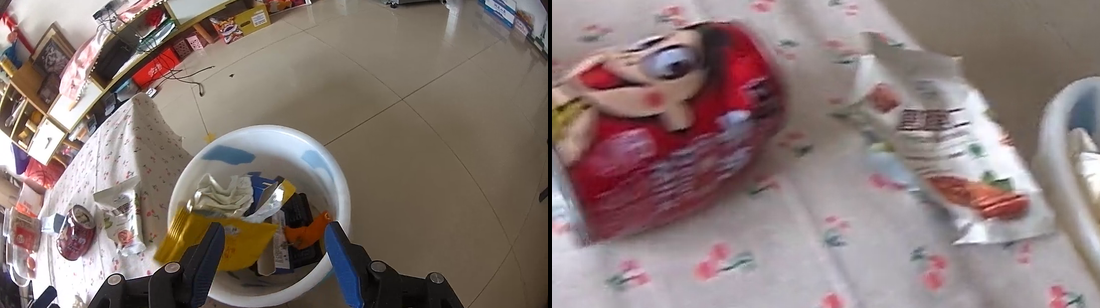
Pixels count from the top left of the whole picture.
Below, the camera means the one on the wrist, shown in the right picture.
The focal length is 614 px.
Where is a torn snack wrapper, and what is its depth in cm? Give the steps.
Location: (948, 142)
Endpoints: (862, 42), (1035, 237)
Size in the image = sqrt((1035 - 862)^2 + (237 - 42)^2) = 261 px
Physical size: about 10.8 cm
Depth = focal length * physical size / size in the image = 614 * 10.8 / 261 = 25.4 cm
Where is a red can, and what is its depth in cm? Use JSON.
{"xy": [665, 139], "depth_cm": 18.1}
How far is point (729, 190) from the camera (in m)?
0.23
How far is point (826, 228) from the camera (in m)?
0.23
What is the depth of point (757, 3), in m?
0.28
